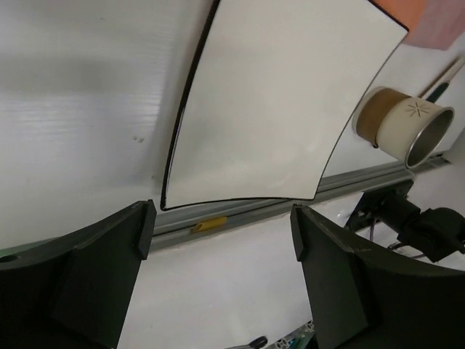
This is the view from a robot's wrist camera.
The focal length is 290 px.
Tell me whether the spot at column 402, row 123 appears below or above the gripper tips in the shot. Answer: above
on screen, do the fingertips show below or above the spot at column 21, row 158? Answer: below
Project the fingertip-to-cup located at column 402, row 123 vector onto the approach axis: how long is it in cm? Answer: 16.4 cm
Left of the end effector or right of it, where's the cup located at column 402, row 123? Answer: right
